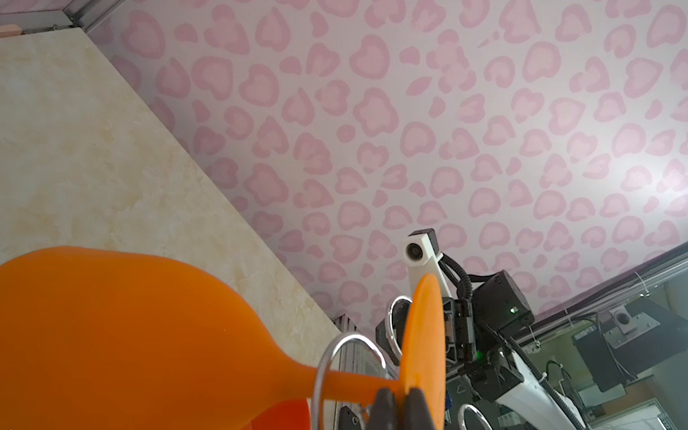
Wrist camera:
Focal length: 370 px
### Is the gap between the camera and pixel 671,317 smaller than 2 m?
yes

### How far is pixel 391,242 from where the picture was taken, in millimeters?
Depth: 834 mm.

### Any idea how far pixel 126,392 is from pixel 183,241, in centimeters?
It comes to 48.8 cm.

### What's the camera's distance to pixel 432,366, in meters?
About 0.117 m from the camera.

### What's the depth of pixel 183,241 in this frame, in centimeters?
59.4 cm or so.

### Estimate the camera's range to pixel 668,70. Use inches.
It's roughly 24.4 in from the lens.

